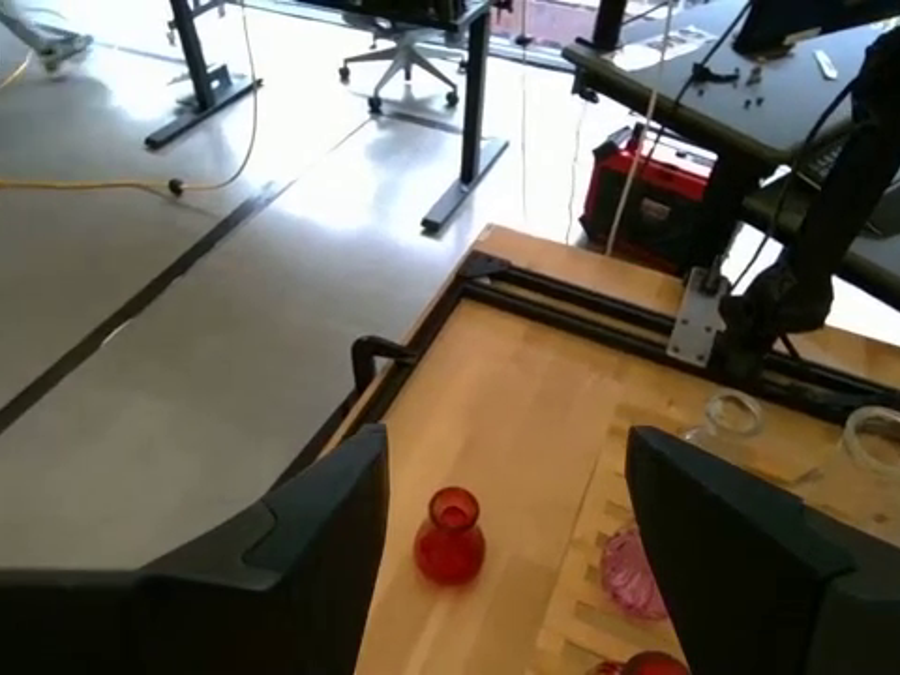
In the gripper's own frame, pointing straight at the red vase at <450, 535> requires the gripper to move down.
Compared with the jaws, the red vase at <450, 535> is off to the left.
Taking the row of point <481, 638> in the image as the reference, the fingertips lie above it.
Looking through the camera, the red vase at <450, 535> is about 51 centimetres away.
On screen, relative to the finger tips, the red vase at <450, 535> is lower.
